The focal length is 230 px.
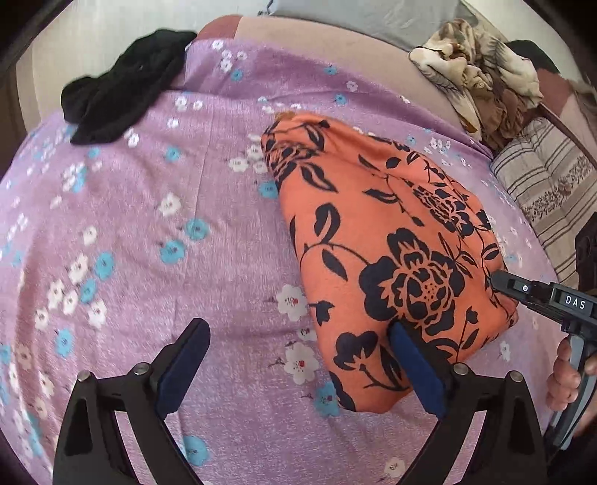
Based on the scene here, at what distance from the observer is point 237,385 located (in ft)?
0.387

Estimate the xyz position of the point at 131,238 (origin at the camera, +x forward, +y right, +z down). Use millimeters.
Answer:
(157, -140, -15)

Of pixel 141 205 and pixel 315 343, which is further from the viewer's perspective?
pixel 141 205

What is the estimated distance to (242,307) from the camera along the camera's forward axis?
144 mm

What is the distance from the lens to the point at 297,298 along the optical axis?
15.5 cm

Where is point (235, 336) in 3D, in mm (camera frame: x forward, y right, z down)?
(134, -39, 50)

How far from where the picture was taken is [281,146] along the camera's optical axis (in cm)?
18.7

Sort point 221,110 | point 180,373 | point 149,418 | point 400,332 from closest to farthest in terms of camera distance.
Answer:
point 149,418
point 180,373
point 400,332
point 221,110

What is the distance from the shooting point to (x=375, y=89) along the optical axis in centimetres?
34.7

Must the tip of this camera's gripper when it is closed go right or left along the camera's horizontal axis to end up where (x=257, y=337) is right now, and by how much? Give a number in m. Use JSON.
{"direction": "left", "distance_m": 0.025}

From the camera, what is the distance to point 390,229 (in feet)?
0.439

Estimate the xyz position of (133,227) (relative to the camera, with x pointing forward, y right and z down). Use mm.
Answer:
(162, -144, -25)

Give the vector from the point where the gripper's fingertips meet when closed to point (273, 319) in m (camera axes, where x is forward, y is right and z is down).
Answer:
(0.012, -0.015, 0.006)

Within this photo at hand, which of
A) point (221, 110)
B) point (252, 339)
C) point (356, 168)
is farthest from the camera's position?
point (221, 110)

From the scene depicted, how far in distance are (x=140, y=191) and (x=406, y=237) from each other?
24.2cm

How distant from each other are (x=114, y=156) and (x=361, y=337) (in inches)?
13.45

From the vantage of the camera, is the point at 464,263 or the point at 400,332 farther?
the point at 464,263

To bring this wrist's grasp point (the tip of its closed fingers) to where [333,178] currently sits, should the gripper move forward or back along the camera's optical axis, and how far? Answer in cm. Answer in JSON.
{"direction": "forward", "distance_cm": 2.1}

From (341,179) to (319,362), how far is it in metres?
0.124

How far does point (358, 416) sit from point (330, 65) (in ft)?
1.637

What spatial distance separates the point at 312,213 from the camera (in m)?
0.139

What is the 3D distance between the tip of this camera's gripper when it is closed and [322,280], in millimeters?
28

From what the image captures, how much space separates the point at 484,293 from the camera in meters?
0.131

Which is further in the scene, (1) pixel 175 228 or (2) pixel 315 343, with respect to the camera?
(1) pixel 175 228

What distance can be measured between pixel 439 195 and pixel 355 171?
111 mm

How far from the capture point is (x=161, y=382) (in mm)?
60

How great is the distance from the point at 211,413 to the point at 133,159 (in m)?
0.282
